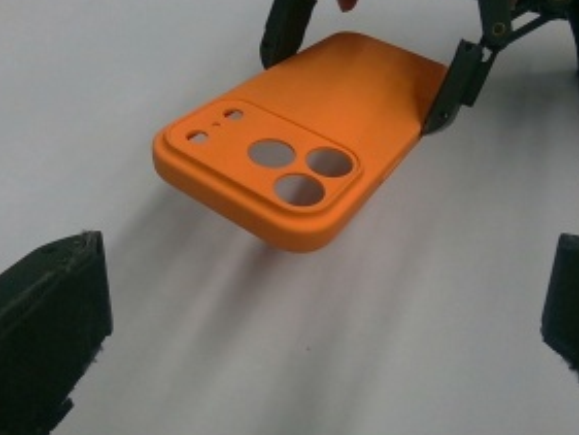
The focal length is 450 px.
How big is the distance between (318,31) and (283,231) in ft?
0.91

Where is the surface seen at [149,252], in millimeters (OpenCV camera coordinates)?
(-70, 17, 223)

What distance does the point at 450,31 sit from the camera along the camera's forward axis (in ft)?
1.27

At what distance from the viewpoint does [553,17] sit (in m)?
0.17

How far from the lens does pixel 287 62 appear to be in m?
0.21

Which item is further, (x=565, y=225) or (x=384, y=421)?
(x=565, y=225)

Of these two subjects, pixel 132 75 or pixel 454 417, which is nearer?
pixel 454 417

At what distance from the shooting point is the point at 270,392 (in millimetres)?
187

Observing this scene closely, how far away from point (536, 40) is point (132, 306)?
0.40 m

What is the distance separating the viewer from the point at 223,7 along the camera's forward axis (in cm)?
37.7

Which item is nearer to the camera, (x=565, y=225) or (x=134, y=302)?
(x=134, y=302)

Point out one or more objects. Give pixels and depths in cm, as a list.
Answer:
- case (303,139): 16.4 cm

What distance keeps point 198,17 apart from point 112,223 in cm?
21.2

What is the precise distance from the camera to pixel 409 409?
18.9cm

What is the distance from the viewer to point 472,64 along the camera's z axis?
176 millimetres

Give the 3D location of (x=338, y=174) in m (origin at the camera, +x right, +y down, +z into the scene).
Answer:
(0.017, -0.015, 0.155)

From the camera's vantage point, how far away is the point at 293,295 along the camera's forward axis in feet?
0.71

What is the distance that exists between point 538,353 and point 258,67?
10.03 inches
